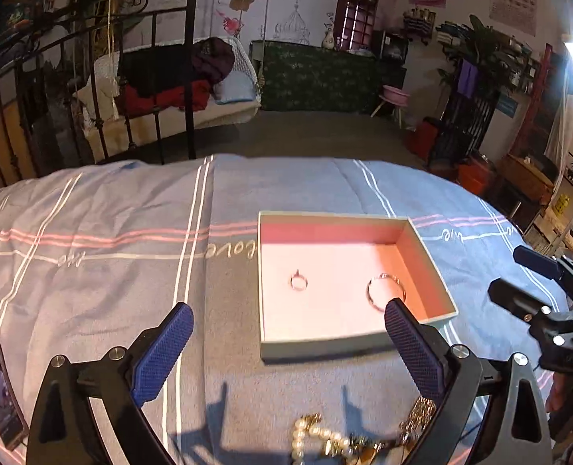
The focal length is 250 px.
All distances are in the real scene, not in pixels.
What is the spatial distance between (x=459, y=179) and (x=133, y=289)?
228.7 cm

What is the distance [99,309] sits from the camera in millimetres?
213

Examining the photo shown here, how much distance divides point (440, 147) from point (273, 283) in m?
2.083

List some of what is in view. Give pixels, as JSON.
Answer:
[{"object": "thin ring", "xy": [299, 282]}]

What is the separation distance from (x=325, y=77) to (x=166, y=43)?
5.402 ft

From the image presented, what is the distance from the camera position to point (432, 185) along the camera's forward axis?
0.475 meters

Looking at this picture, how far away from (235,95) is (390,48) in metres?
2.409

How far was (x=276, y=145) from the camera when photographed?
1.709 meters

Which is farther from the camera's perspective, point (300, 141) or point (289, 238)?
point (300, 141)

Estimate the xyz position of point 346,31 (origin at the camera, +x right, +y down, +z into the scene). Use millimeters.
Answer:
(713, -2441, 2154)

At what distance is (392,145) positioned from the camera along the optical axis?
201.8cm

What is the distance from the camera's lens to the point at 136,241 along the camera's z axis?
0.972ft

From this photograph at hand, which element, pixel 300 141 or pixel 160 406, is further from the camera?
pixel 300 141

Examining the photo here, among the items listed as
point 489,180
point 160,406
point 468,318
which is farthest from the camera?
point 489,180

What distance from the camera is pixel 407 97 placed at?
226.0 centimetres

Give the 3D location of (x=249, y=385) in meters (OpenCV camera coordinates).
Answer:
(-0.033, 0.134, 0.183)

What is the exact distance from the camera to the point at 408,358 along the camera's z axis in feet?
0.260

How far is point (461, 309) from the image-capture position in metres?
0.255
